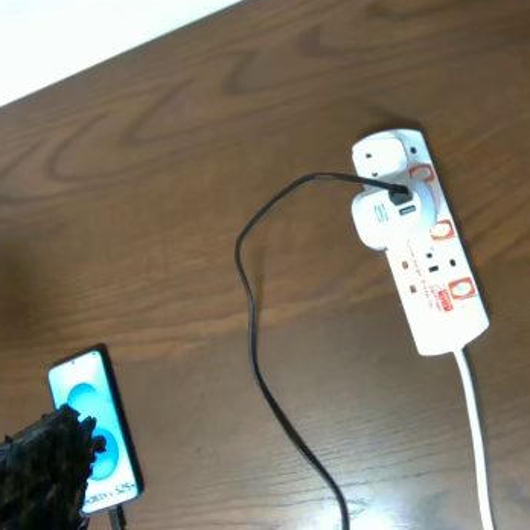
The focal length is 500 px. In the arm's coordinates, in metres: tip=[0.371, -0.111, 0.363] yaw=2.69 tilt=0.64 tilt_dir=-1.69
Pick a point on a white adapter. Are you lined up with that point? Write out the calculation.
White adapter: at (405, 224)
Where the gripper would land if lowered straight down: (411, 359)
Gap right in the picture ≈ 0.000 m
Gap up in the picture ≈ 0.114 m
Picture right, in the arm's axes = (cos(yaw), sin(yaw)) = (cos(2.69), sin(2.69)) = (-0.900, 0.436)
Picture up, in the arm's axes = (-sin(yaw), cos(yaw)) = (-0.436, -0.900)
Move = gap right * picture right + gap up * picture up = 0.000 * (-0.900, 0.436) + 0.114 * (-0.436, -0.900) = (-0.050, -0.103) m
Goal = tip + move = (0.371, -0.111) + (-0.050, -0.103) = (0.321, -0.214) m
Distance to move = sqrt((-0.050)^2 + (-0.103)^2) = 0.114 m
Lined up (within 0.02 m)? 0.114 >= 0.02, so no
